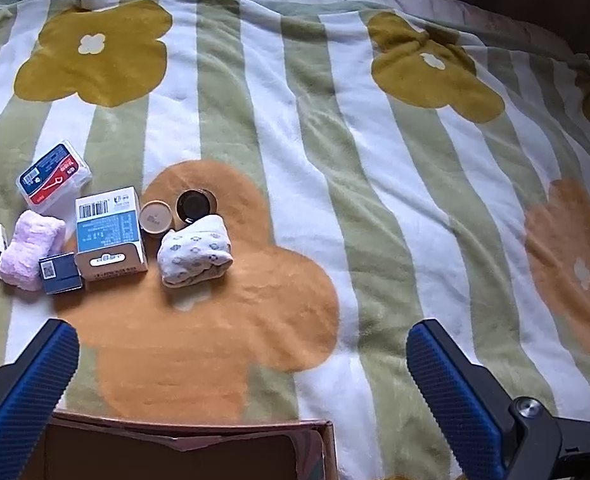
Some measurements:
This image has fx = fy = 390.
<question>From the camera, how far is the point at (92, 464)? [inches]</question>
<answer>10.0</answer>
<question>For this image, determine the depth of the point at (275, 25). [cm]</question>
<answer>57.1</answer>
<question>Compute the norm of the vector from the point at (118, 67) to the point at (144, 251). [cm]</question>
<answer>30.0</answer>
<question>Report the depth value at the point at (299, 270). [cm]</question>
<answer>38.0</answer>
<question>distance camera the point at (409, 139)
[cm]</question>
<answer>49.6</answer>
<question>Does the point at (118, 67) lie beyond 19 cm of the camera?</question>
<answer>yes</answer>
